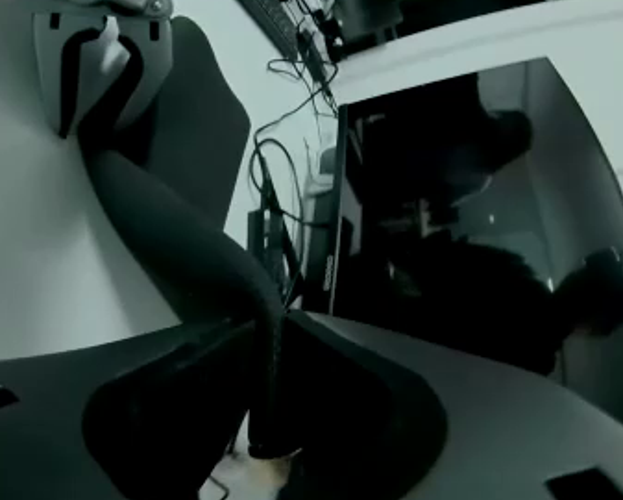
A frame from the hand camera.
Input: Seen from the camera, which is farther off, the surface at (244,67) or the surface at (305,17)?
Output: the surface at (305,17)
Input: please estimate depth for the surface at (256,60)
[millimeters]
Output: ~410 mm
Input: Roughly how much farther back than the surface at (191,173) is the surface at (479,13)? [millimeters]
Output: ~745 mm
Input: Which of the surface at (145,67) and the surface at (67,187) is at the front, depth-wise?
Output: the surface at (145,67)
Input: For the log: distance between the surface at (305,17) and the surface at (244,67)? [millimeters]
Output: ~365 mm
